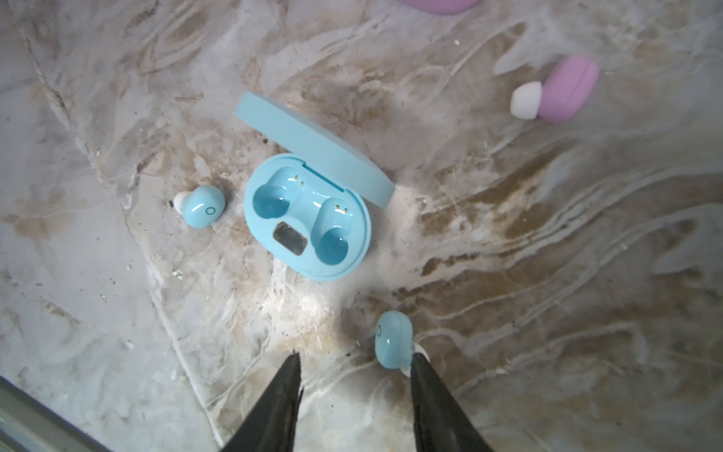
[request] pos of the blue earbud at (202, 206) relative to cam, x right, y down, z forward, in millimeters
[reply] -73, -7, 121
